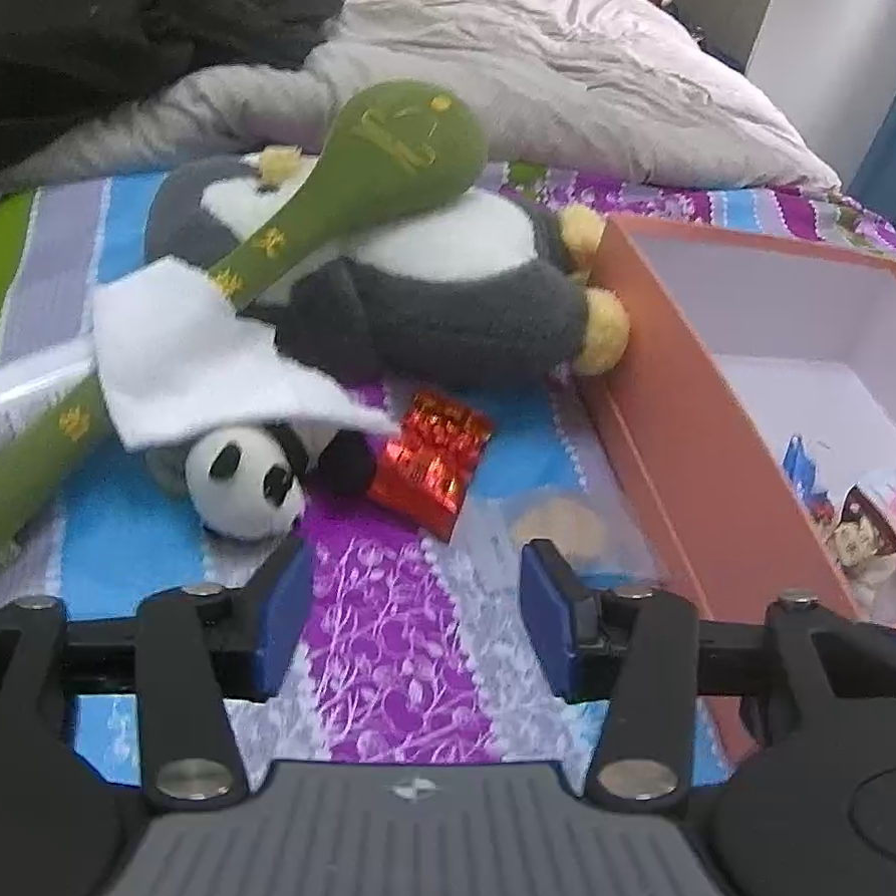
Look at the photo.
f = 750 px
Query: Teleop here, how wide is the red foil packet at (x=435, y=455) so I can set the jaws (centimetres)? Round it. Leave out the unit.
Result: 6
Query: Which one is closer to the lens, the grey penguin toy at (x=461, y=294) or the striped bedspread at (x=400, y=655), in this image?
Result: striped bedspread
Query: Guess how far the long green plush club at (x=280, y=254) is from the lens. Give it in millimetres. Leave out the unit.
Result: 419
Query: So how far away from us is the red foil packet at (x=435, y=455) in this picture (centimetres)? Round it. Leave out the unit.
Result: 45
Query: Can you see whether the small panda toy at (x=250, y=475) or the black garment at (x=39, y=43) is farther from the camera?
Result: black garment
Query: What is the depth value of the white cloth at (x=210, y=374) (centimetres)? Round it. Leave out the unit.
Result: 39
